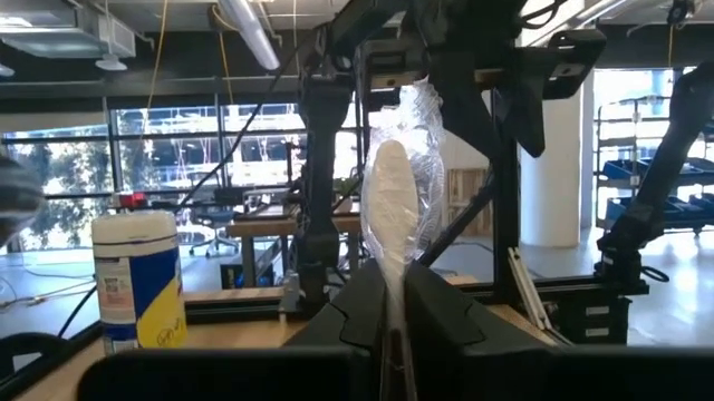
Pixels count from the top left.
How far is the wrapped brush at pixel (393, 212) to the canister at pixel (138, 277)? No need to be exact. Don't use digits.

Five hundred five millimetres

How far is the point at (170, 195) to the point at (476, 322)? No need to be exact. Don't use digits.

Four thousand nine hundred fifteen millimetres

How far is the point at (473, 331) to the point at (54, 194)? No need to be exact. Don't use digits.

Five thousand six hundred fourteen millimetres

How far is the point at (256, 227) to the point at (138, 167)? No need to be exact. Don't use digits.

Three thousand three hundred millimetres

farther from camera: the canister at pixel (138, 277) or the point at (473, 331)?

The canister at pixel (138, 277)

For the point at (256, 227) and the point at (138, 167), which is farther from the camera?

The point at (138, 167)

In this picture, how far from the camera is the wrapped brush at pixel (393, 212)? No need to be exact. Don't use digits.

One hundred millimetres

